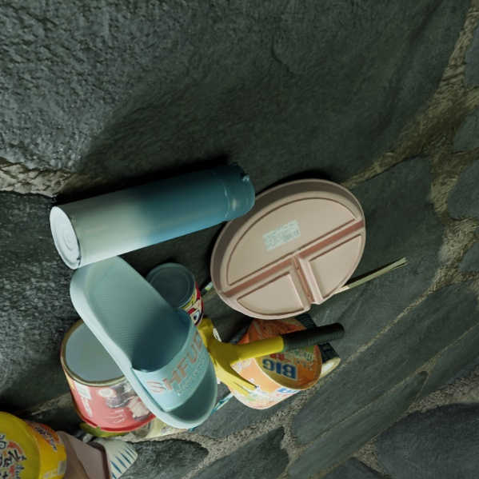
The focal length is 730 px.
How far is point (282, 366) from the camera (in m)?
1.206
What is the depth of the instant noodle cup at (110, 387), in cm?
93.1
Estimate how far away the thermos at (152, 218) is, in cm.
76.9
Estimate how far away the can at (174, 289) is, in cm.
94.6
